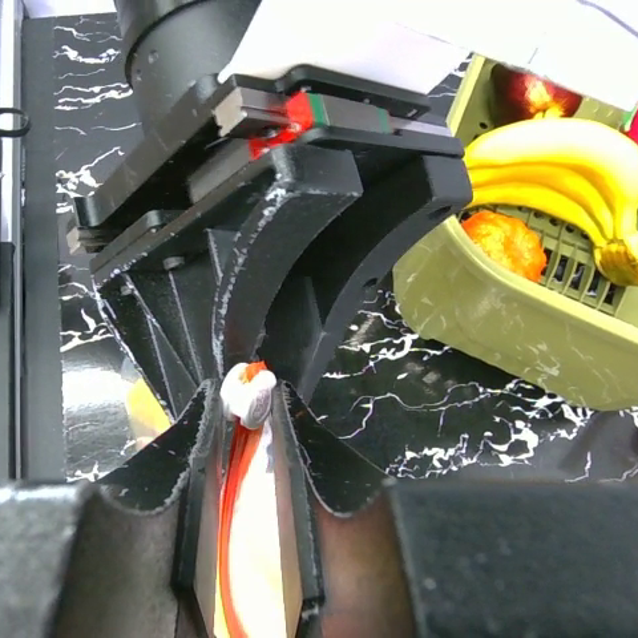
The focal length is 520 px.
- What lateral correction lines the TCP up with the yellow banana at (586, 146)? Give it in centimetres. Digits only. Use signs: + is left.
= -25
- i need the depth for the yellow banana at (586, 146)
Give it in centimetres. Digits only.
= 39
